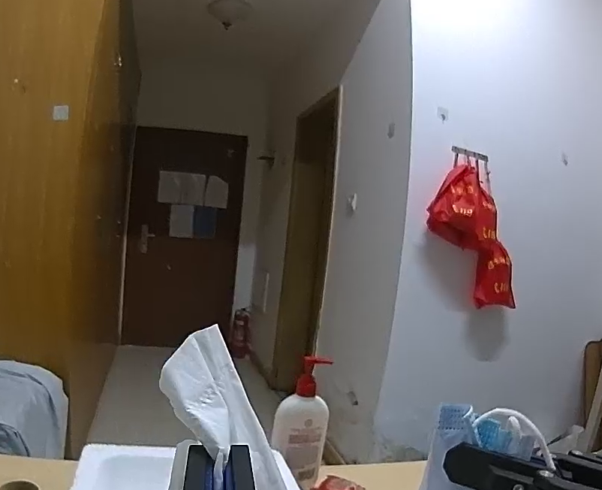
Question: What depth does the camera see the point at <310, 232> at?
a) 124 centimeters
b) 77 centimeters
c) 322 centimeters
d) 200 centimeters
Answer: c)

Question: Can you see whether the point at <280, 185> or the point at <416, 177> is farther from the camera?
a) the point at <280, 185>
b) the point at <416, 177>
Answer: a)

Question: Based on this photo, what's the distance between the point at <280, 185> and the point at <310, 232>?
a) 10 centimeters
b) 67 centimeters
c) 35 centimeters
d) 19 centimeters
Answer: b)

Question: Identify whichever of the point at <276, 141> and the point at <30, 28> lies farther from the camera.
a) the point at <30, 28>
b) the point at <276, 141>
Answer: b)

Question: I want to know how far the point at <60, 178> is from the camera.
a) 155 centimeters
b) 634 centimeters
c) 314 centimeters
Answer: a)

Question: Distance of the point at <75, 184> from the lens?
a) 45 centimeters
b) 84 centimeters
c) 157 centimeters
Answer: c)

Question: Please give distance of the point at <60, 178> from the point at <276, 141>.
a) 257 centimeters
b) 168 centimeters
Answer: a)

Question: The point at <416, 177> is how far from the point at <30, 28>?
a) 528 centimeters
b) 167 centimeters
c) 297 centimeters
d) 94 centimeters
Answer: b)

